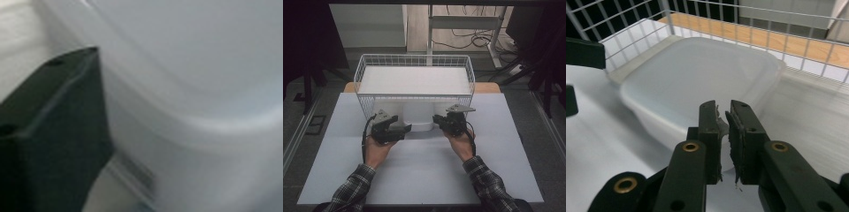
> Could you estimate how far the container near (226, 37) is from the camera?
167 millimetres
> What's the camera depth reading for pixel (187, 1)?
182 millimetres
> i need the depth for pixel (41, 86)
88 millimetres
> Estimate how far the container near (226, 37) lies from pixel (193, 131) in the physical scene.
44 millimetres
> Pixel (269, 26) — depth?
172 millimetres
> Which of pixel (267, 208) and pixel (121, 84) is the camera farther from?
pixel (267, 208)
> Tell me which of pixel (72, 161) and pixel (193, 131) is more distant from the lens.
pixel (193, 131)
